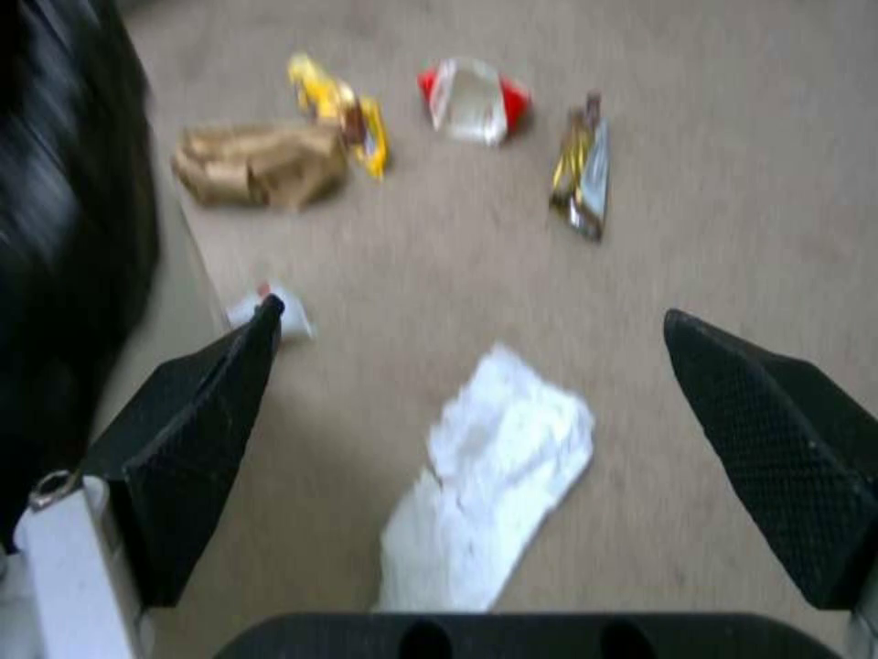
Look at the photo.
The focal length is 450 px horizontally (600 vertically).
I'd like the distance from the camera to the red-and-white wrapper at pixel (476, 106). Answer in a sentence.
The depth is 59.3 cm.

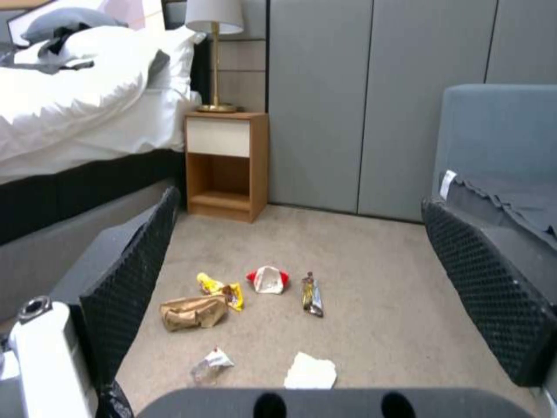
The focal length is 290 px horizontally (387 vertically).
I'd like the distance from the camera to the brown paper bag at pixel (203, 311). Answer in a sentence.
The depth is 85.2 cm.

